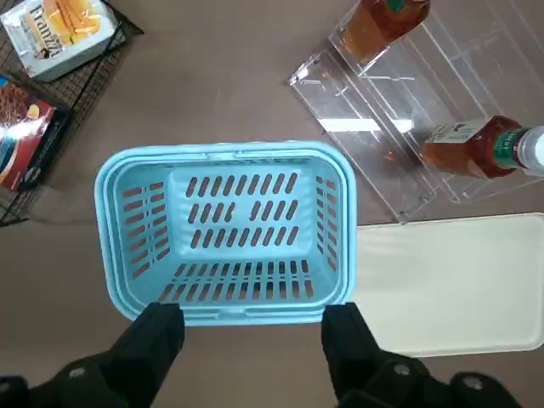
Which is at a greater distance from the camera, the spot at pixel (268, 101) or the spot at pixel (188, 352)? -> the spot at pixel (188, 352)
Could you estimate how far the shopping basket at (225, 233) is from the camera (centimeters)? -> Maybe 59.1 cm.
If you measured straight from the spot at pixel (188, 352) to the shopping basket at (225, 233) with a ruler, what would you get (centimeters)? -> Roughly 25.4 cm.
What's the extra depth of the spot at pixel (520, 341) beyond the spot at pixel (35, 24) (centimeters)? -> It's 12.7 cm farther away.
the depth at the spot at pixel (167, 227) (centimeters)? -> 56.8 cm or so.
